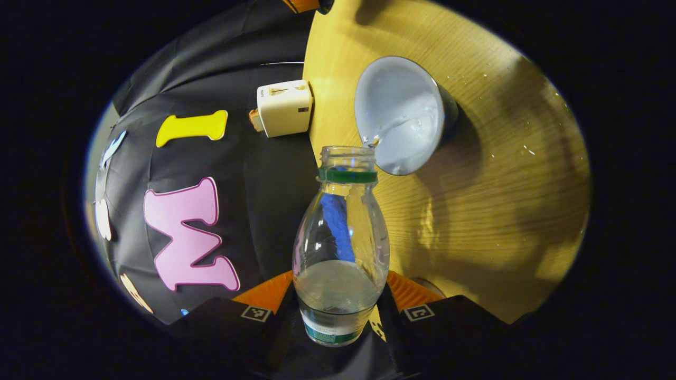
Give an estimate of the distance between point <292, 88> and point <261, 190>. Answer in millimeters.
352 millimetres.
At what distance from the camera does point <261, 190> appear, in millimeters?
460 millimetres.
Find the distance between point <323, 91> and the camera. Answer in millimeters.
350 millimetres.
Distance of point <342, 251> from the lens, in millimeters?
80 millimetres.
Point <299, 110> is how far from point <351, 256>, in millimeters?
476 millimetres.
